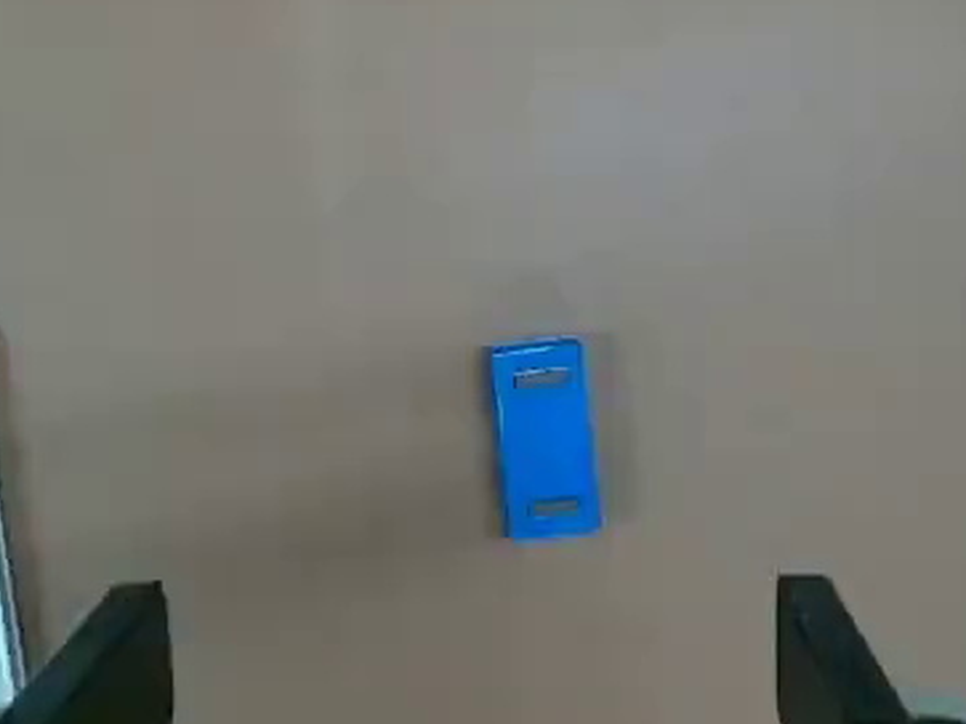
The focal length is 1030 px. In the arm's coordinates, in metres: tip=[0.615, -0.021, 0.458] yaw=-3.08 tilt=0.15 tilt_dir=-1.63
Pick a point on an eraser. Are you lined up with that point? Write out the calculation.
Eraser: pixel (544, 443)
Going straight down, the gripper lands at: (514, 342)
Offset right in the image ≈ 0.016 m
Offset up in the image ≈ -0.056 m
Image right, in the arm's axes = (cos(yaw), sin(yaw)) = (cos(-3.08), sin(-3.08)) = (-0.998, -0.062)
Image up, in the arm's axes = (-sin(yaw), cos(yaw)) = (0.062, -0.998)
Move = offset right * image right + offset up * image up = 0.016 * (-0.998, -0.062) + (-0.056) * (0.062, -0.998) = (-0.019, 0.055) m
Goal = tip + move = (0.615, -0.021) + (-0.019, 0.055) = (0.596, 0.034) m
Length of the move = sqrt((-0.019)^2 + 0.055^2) = 0.058 m
Lined up (within 0.02 m)? 0.058 >= 0.02, so no
